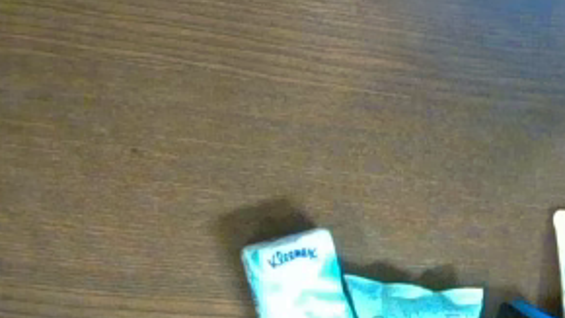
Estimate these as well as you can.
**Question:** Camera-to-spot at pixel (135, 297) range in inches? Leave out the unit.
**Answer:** 14.9

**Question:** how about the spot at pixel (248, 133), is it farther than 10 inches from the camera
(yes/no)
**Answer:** Yes

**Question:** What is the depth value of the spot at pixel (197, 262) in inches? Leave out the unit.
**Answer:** 15.3

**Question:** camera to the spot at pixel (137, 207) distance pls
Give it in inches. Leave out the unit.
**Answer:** 15.2

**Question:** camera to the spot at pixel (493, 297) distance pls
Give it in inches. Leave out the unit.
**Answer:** 16.8

